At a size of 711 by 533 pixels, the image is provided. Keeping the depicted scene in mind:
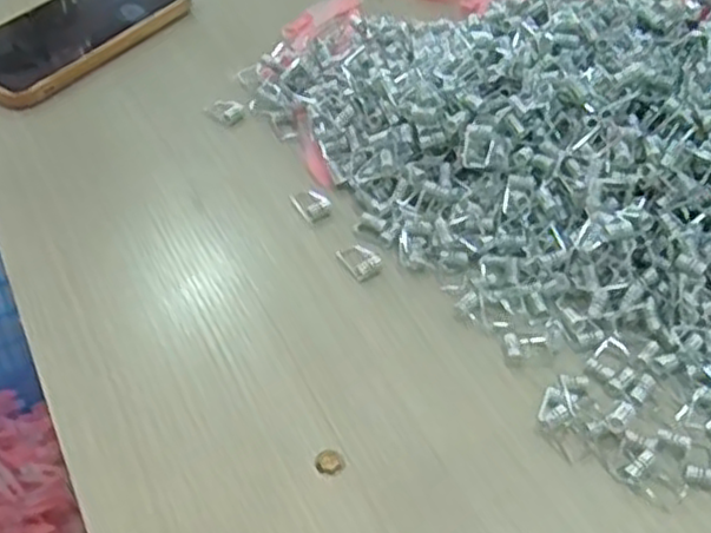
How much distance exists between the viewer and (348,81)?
1.565 feet

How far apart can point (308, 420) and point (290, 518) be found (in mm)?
46

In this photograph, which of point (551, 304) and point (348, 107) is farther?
point (348, 107)

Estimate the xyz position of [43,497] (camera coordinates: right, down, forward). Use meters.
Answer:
(-0.350, 0.258, 0.920)

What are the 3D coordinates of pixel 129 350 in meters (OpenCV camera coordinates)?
(-0.102, 0.038, 0.370)

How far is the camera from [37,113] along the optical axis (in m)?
0.490

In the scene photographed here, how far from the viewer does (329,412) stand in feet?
1.153

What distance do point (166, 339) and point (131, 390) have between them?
29 millimetres

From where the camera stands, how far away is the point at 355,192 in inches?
17.41

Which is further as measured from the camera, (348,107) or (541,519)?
(348,107)

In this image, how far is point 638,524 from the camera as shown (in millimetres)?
323

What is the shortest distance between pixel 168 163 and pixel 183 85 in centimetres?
7.8

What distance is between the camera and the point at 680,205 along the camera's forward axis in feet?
1.318

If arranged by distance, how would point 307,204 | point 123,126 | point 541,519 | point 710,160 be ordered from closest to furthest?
point 541,519 < point 710,160 < point 307,204 < point 123,126

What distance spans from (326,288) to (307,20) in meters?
0.246

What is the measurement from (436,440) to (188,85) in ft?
0.928

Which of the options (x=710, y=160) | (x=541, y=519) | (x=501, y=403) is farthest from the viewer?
(x=710, y=160)

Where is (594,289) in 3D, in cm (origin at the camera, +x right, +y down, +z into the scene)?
(11.5, 1.1, 39.4)

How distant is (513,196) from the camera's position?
416 millimetres

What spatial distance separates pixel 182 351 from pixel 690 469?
223 millimetres

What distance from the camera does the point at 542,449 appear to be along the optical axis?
0.344 meters

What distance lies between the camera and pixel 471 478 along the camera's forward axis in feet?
1.098
